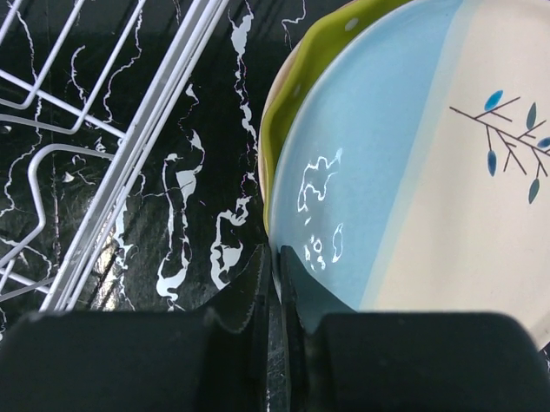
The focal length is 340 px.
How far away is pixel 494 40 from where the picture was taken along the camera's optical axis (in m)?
0.159

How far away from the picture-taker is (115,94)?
23.2 centimetres

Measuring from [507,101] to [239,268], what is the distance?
0.630 ft

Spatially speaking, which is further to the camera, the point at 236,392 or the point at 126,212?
the point at 126,212

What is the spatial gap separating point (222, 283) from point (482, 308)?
16.6cm

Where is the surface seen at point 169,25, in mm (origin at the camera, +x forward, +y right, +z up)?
(232, -72, 123)

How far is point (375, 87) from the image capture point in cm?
15.4

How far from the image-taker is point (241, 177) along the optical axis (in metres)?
0.245

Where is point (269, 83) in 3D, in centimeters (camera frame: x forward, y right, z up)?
(24.1, -0.4, 8.7)

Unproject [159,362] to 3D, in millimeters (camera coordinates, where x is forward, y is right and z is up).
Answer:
(32, -11, -15)

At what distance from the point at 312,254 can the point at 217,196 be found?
0.109 m

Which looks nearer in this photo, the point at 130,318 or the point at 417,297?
the point at 130,318

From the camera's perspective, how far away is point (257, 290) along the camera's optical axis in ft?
0.326

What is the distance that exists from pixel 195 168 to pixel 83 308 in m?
0.128

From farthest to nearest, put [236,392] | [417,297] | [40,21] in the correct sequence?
[40,21] → [417,297] → [236,392]

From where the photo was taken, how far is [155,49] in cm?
23.2

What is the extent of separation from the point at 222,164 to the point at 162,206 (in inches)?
2.05

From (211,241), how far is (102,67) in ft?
0.459

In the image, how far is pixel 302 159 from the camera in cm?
15.2

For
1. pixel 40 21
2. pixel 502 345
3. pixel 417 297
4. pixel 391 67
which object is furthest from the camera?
pixel 40 21

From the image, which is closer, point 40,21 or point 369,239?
point 369,239

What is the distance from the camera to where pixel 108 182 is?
0.773 ft

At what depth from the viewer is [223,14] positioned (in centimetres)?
23.5
